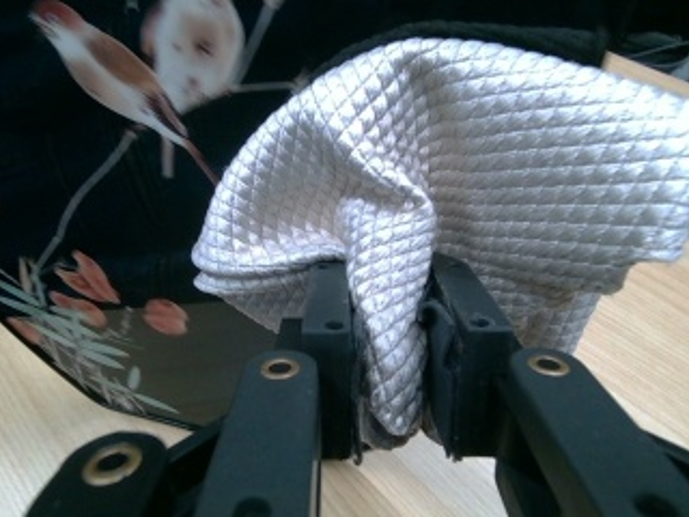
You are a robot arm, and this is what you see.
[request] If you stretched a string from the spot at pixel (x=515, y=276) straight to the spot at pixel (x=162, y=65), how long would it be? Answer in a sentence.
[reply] A straight line from the spot at pixel (x=515, y=276) to the spot at pixel (x=162, y=65) would be 9.2 cm long.
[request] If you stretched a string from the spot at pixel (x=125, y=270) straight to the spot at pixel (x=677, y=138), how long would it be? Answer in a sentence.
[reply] A straight line from the spot at pixel (x=125, y=270) to the spot at pixel (x=677, y=138) would be 15.2 cm long.
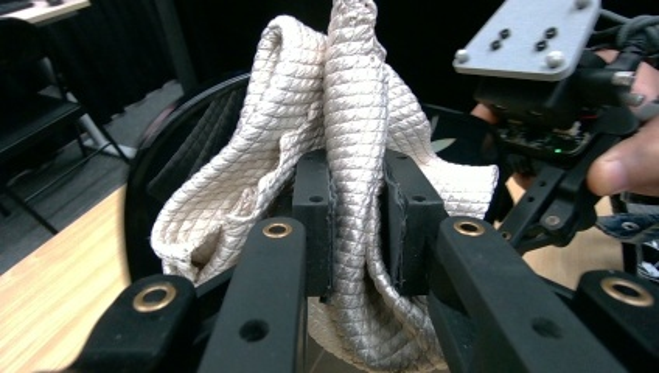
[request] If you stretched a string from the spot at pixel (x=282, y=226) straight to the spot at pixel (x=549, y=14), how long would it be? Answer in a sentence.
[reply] A straight line from the spot at pixel (x=282, y=226) to the spot at pixel (x=549, y=14) would be 15.2 cm long.
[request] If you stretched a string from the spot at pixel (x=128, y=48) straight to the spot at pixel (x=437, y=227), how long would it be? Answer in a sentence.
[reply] A straight line from the spot at pixel (x=128, y=48) to the spot at pixel (x=437, y=227) would be 239.3 cm long.
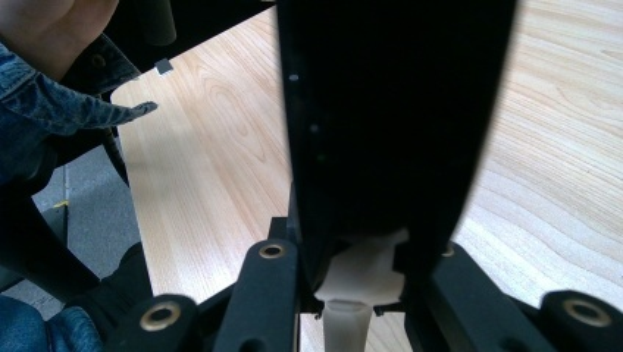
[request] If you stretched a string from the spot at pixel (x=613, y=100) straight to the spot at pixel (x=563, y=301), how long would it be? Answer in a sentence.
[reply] A straight line from the spot at pixel (x=613, y=100) to the spot at pixel (x=563, y=301) would be 26.4 cm long.
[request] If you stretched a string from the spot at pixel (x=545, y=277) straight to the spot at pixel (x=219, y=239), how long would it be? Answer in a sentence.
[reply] A straight line from the spot at pixel (x=545, y=277) to the spot at pixel (x=219, y=239) would be 21.3 cm long.
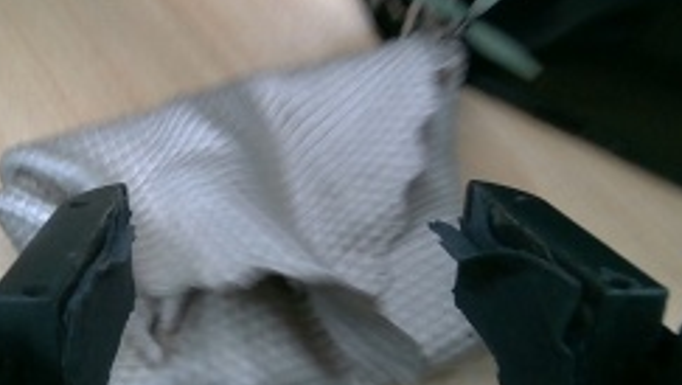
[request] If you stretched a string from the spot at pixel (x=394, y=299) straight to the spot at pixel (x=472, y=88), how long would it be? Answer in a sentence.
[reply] A straight line from the spot at pixel (x=394, y=299) to the spot at pixel (x=472, y=88) would be 7.8 cm long.
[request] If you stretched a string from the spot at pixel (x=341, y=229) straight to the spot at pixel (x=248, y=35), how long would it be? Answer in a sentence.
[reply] A straight line from the spot at pixel (x=341, y=229) to the spot at pixel (x=248, y=35) would be 7.9 cm long.
